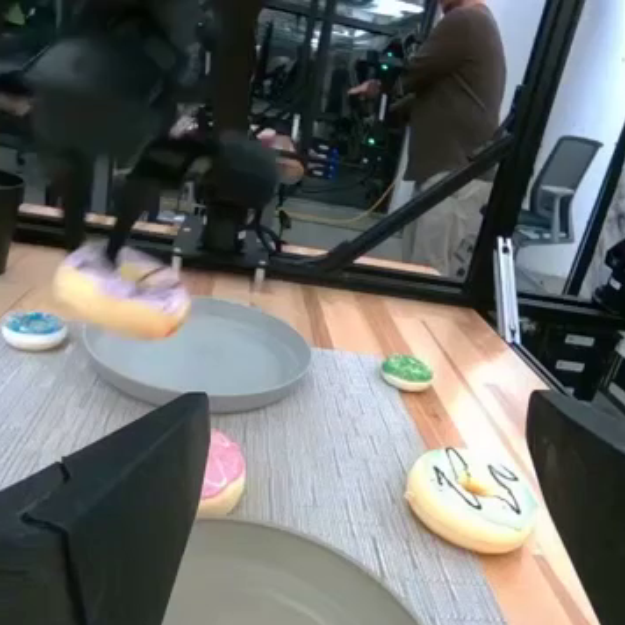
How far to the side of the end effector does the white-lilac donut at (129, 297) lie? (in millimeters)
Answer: 122 millimeters to the left
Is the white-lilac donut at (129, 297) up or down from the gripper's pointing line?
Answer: down
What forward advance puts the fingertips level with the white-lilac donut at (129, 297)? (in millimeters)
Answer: 215 millimeters
